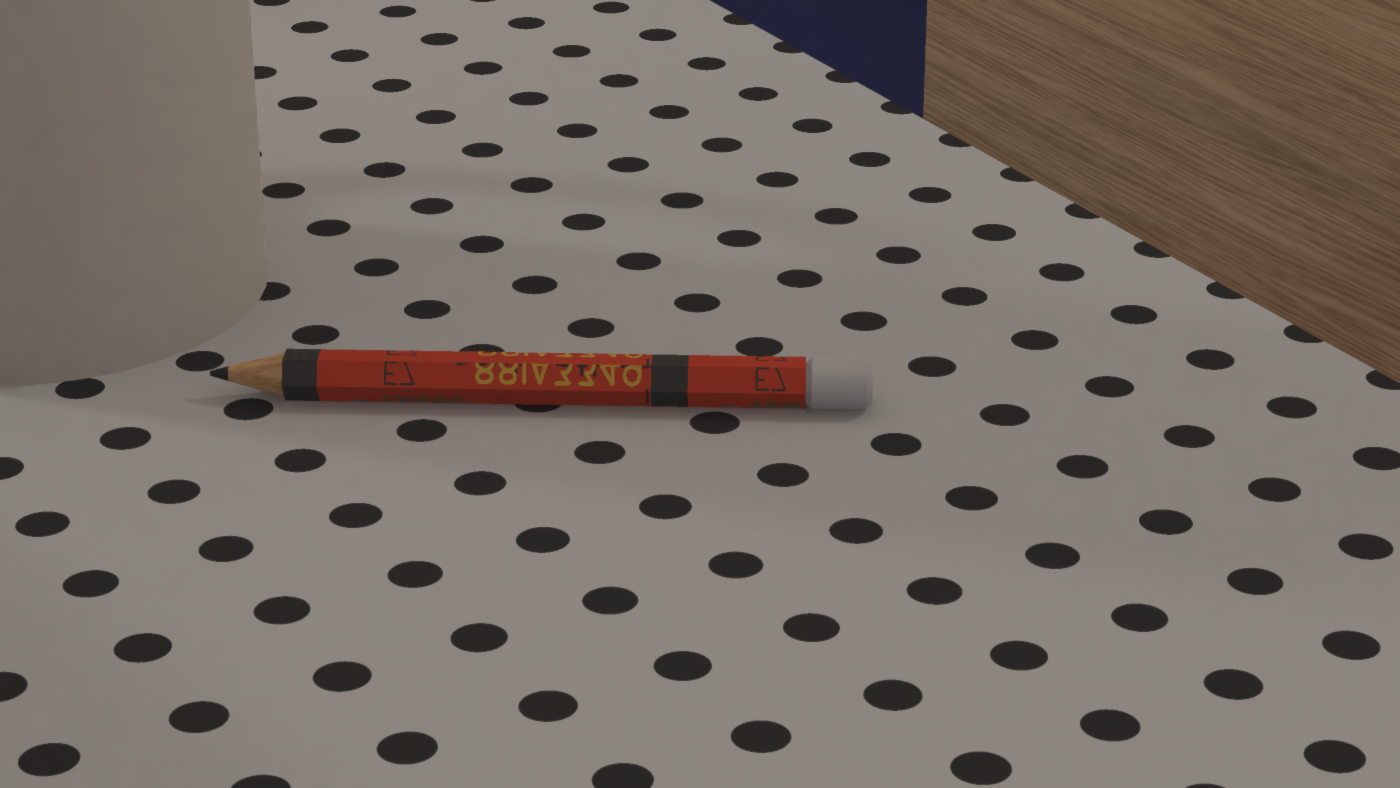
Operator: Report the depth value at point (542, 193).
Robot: 59.1 cm
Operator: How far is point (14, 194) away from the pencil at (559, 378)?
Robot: 9.4 cm
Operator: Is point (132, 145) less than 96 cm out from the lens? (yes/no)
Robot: Yes
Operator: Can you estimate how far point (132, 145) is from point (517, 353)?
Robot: 7.2 cm
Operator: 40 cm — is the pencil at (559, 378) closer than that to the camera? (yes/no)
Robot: No
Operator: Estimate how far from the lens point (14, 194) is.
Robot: 49.9 cm
